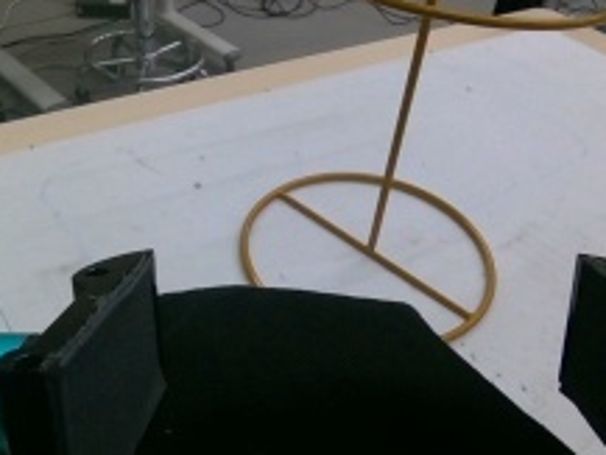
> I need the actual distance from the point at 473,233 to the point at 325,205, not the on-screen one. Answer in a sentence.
The Euclidean distance from the point at 473,233 to the point at 325,205 measures 4.0 inches.
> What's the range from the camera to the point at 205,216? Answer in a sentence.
The point at 205,216 sits 15.5 inches from the camera.
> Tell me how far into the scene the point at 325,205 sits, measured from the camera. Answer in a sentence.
The point at 325,205 lies at roughly 16.3 inches from the camera.
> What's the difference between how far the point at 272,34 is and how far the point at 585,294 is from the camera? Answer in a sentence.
The difference in camera distance, the point at 272,34 minus the point at 585,294, is 81.3 inches.
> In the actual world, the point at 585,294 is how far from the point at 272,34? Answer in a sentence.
The point at 585,294 and the point at 272,34 sit about 85.9 inches from each other.
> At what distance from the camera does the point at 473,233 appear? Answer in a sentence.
The distance between the camera and the point at 473,233 comes out to 15.9 inches.
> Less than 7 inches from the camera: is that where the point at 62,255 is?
no
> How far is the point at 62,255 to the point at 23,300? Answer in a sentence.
The distance of the point at 62,255 from the point at 23,300 is about 1.5 inches.
